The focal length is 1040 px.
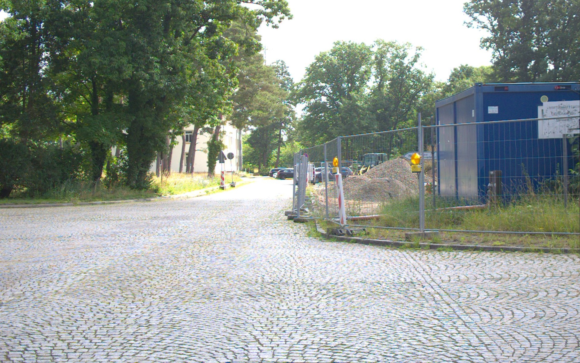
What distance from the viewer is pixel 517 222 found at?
18563 millimetres

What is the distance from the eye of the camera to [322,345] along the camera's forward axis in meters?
8.82

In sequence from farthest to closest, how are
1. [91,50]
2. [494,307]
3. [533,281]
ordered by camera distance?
[91,50] > [533,281] > [494,307]

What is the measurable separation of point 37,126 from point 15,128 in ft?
4.90

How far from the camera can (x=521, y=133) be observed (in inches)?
864

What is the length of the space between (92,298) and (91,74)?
46725mm

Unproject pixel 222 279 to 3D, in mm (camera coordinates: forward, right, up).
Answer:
(13602, -856, -1330)

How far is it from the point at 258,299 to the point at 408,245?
7014 millimetres

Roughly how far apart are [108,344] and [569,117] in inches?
490

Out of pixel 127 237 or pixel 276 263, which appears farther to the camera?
pixel 127 237

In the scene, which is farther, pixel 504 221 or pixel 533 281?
pixel 504 221

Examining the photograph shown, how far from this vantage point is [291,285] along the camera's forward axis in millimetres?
12942

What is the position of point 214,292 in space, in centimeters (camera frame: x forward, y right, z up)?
(1215, -87, -134)

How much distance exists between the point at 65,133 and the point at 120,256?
4329cm

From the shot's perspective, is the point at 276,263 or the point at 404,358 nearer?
the point at 404,358

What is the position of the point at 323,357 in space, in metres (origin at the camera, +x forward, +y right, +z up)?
(8.24, 0.29, -1.42)

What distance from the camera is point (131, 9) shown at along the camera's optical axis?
56947mm

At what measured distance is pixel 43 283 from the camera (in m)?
13.1

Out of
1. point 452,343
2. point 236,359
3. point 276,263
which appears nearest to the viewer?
point 236,359

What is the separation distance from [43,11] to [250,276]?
3880cm

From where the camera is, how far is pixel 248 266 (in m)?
15.3

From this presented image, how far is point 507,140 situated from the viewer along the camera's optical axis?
2193cm

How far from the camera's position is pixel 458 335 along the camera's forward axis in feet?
30.0
